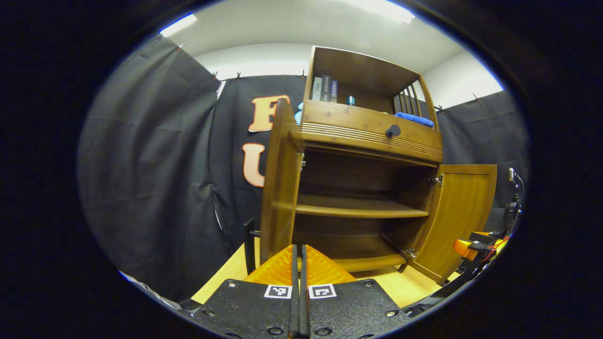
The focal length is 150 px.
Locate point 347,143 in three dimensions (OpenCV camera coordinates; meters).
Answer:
(0.138, -0.095, 0.419)

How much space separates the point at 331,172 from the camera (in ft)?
2.532

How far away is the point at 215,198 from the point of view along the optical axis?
96.5 centimetres

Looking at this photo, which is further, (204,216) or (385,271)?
(204,216)

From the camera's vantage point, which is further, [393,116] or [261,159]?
[261,159]

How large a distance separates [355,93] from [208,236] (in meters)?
1.495

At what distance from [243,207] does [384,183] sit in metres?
0.958

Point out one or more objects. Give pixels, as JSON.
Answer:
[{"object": "dark handle", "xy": [249, 244]}]

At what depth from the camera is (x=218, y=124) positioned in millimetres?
955

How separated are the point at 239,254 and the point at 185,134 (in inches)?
33.42

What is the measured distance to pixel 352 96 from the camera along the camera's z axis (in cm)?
77.6

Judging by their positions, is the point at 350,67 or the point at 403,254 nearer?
the point at 403,254

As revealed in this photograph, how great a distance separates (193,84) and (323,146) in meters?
1.020

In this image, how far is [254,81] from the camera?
38.26 inches

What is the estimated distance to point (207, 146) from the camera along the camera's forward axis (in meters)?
0.906

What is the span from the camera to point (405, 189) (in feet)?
2.081

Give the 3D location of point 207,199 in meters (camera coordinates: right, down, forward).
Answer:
(-0.651, 0.219, 0.894)

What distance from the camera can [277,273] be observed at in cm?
8.4
